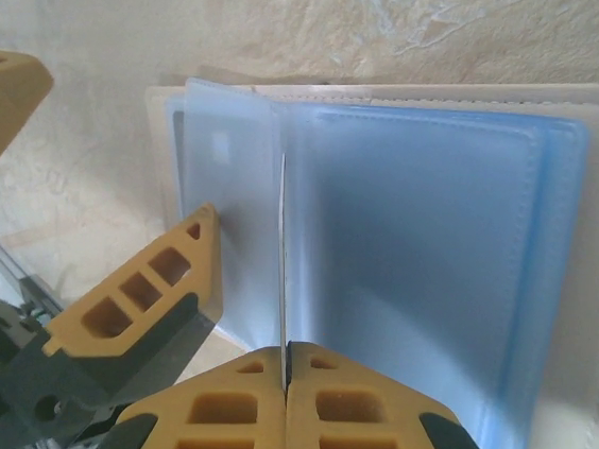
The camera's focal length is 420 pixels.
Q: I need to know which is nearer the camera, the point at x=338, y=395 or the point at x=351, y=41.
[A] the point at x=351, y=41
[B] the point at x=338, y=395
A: [B] the point at x=338, y=395
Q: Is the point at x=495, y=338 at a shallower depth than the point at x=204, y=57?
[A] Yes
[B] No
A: [A] Yes
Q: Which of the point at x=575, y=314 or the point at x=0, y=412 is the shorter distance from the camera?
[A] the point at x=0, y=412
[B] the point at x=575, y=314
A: [B] the point at x=575, y=314
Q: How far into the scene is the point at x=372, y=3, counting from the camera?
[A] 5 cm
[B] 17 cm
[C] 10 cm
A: [C] 10 cm
